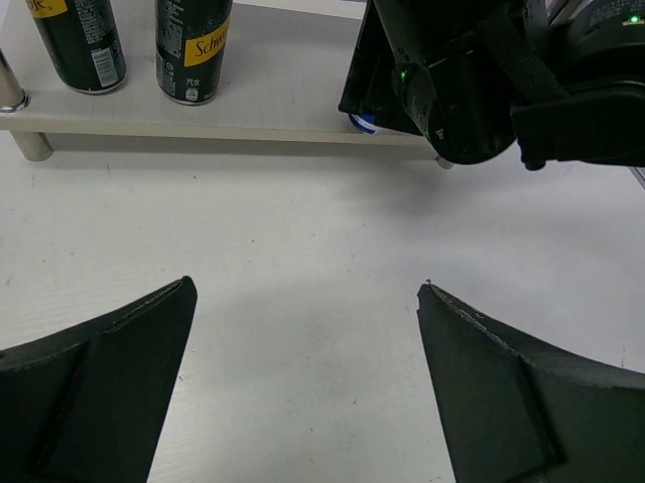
(1) the dark can seen at column 79, row 34 or the post seen at column 34, row 146 closer to fingers
Solution: the dark can
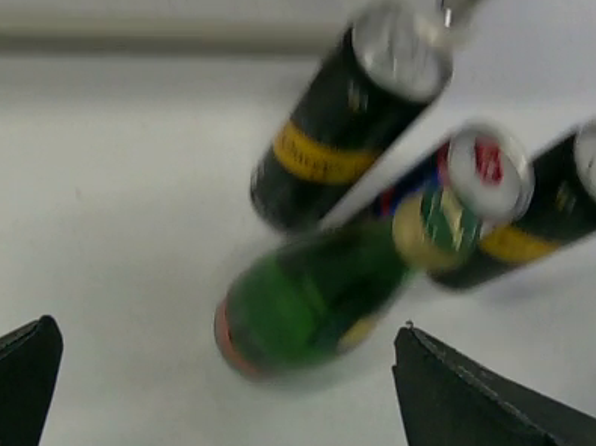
(2) the dark can seen at column 382, row 76 or the green bottle closer to fingers
Solution: the green bottle
